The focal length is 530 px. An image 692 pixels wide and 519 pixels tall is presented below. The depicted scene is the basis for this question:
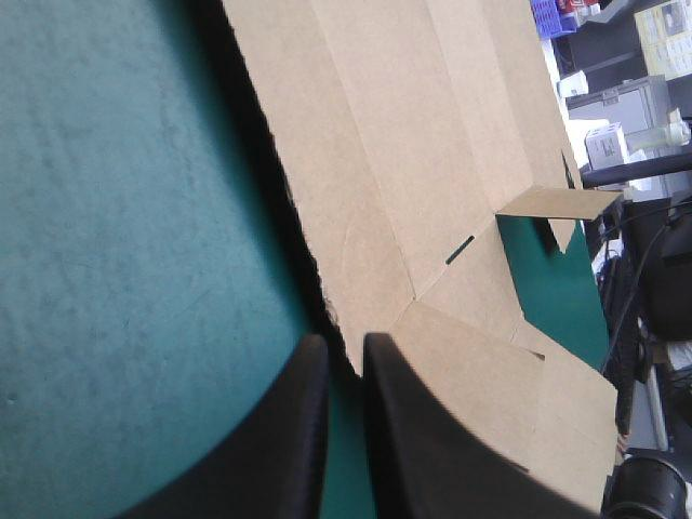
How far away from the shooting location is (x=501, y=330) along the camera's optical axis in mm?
458

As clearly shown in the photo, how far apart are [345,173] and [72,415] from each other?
18.7cm

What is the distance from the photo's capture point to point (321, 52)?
0.31m

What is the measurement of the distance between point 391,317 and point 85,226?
0.611 ft

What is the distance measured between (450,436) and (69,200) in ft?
0.52

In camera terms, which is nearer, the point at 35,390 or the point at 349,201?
the point at 35,390

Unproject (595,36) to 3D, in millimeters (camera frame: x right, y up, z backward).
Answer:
(1737, 1349, -3701)

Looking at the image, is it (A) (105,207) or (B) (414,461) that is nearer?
(B) (414,461)

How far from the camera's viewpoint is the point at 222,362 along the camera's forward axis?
22.1 cm

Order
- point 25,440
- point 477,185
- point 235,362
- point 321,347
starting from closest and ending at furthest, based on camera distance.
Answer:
point 321,347, point 25,440, point 235,362, point 477,185

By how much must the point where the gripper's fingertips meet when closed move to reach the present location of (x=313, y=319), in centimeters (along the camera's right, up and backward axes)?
(-1.6, -1.2, -15.0)

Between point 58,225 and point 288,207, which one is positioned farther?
point 288,207

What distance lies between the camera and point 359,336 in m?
0.29

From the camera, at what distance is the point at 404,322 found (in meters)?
0.33

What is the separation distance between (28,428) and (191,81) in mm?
148

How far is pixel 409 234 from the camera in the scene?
1.167ft

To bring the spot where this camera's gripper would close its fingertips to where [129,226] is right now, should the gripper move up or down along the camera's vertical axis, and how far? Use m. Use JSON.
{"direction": "up", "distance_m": 0.034}

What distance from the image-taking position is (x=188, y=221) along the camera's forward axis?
0.22 metres

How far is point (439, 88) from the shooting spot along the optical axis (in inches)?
17.27

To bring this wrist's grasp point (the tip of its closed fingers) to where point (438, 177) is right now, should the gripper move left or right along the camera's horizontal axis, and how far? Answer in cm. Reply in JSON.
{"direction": "right", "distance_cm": 7.2}

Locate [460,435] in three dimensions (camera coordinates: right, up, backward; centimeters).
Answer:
(1.7, -2.9, -7.8)

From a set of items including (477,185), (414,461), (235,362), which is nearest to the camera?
(414,461)

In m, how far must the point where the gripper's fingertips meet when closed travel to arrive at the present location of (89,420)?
0.10

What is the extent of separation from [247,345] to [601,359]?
62.7 cm

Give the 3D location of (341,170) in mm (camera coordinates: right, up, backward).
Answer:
(0, 36, -305)

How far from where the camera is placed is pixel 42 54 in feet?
0.61
